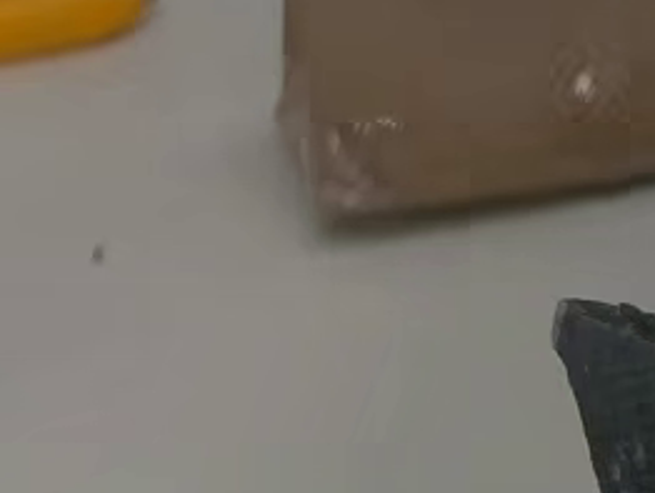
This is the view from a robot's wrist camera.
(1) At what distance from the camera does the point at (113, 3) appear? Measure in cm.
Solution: 56.7 centimetres from the camera.
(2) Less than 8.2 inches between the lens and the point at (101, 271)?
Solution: no
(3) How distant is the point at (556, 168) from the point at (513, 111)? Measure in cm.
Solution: 2.5 centimetres or so.
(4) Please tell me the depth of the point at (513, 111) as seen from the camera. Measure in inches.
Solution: About 13.9 inches from the camera.
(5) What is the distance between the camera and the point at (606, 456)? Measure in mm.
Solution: Around 99 millimetres.
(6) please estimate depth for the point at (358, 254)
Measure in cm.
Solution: Around 35.4 centimetres.
